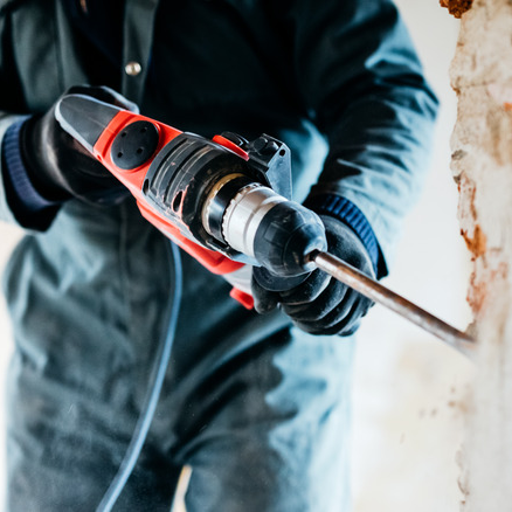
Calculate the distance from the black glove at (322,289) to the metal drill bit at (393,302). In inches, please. ~4.2 in
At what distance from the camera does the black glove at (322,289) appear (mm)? ~653 mm
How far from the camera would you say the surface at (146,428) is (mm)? ~840 mm
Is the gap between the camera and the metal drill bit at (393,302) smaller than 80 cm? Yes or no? yes
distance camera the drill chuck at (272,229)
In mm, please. ~565 mm
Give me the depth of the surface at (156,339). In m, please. ~0.851 m
